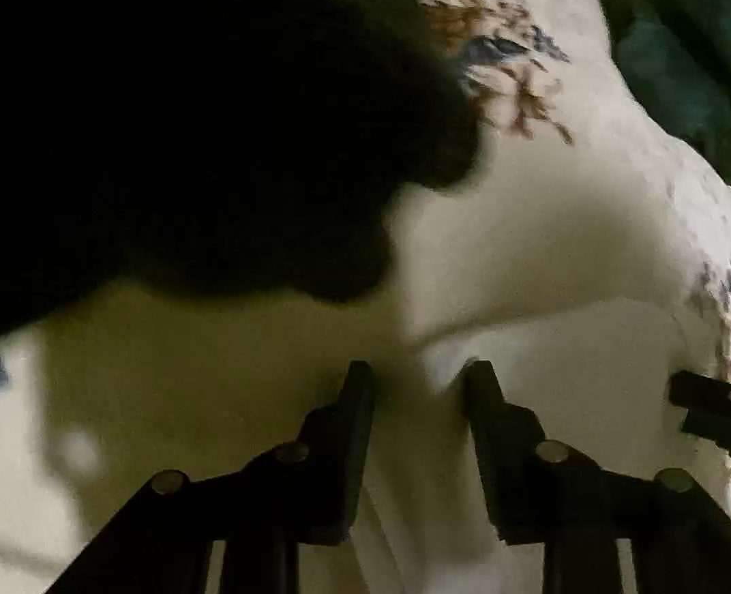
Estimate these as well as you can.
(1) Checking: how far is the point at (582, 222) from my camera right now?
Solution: approximately 18 cm
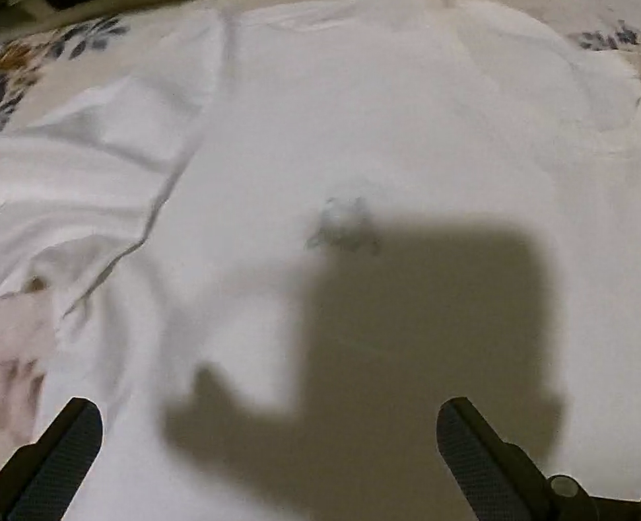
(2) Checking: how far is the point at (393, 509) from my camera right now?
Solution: approximately 14 cm
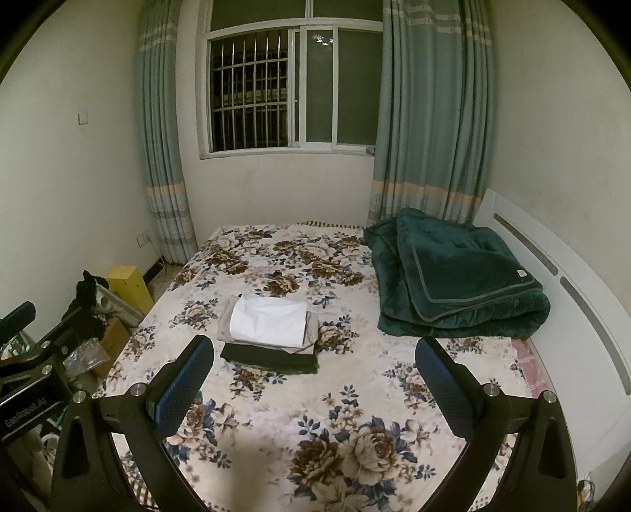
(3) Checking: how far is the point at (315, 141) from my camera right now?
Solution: approximately 164 cm
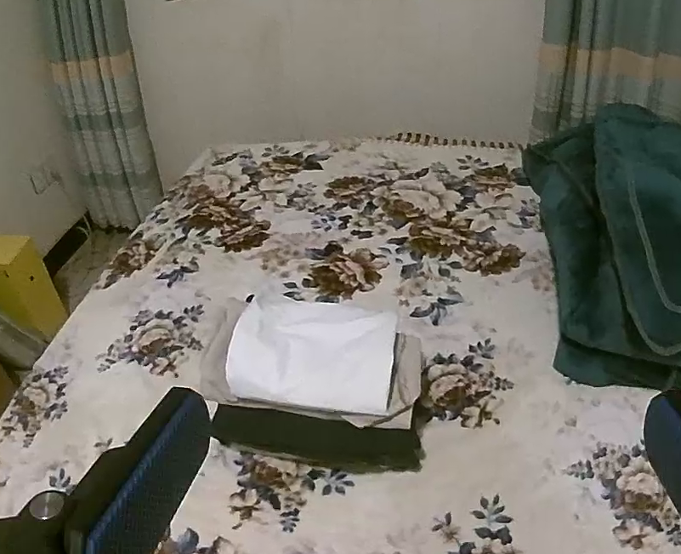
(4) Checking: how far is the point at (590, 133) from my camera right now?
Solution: approximately 117 cm
